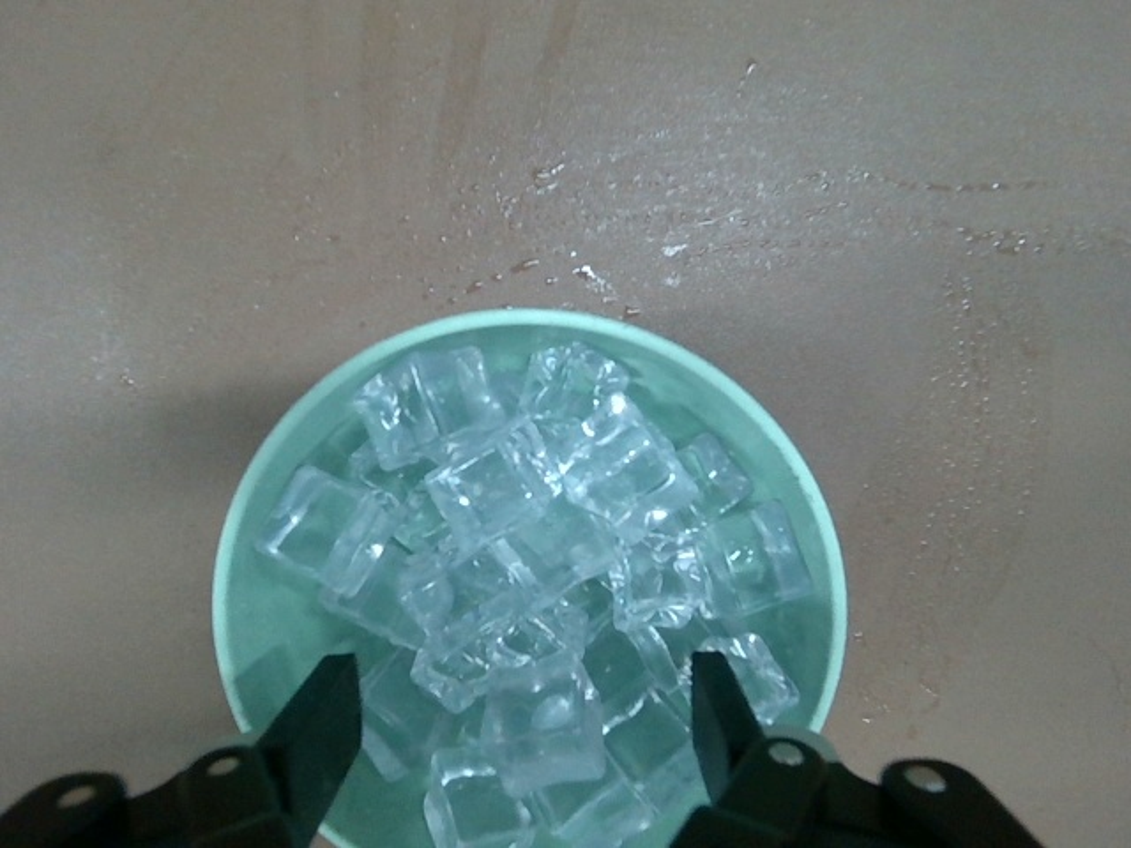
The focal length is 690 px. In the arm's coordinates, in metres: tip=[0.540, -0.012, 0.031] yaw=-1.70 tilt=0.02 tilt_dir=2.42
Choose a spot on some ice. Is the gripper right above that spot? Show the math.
Ice: at (469, 811)
Where the gripper would land: (524, 675)
Error right in the picture: about -0.013 m
Error up in the picture: about -0.030 m
Picture right, in the arm's axes = (cos(yaw), sin(yaw)) = (cos(-1.70), sin(-1.70)) = (-0.129, -0.992)
Picture up, in the arm's axes = (-sin(yaw), cos(yaw)) = (0.992, -0.129)
Move = error right * picture right + error up * picture up = -0.013 * (-0.129, -0.992) + (-0.030) * (0.992, -0.129) = (-0.028, 0.017) m
Target = tip + move = (0.540, -0.012) + (-0.028, 0.017) = (0.512, 0.005) m
Length of the move = sqrt((-0.028)^2 + 0.017^2) = 0.033 m
Lined up (within 0.02 m)? 0.033 >= 0.02, so no
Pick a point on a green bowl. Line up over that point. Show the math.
Green bowl: at (273, 628)
Where the gripper would land: (524, 675)
Error right in the picture: about -0.055 m
Error up in the picture: about 0.017 m
Picture right, in the arm's axes = (cos(yaw), sin(yaw)) = (cos(-1.70), sin(-1.70)) = (-0.129, -0.992)
Picture up, in the arm's axes = (-sin(yaw), cos(yaw)) = (0.992, -0.129)
Move = error right * picture right + error up * picture up = -0.055 * (-0.129, -0.992) + 0.017 * (0.992, -0.129) = (0.024, 0.052) m
Target = tip + move = (0.540, -0.012) + (0.024, 0.052) = (0.564, 0.040) m
Length of the move = sqrt(0.024^2 + 0.052^2) = 0.057 m
Lined up before the move (within 0.02 m)? 0.057 >= 0.02, so no
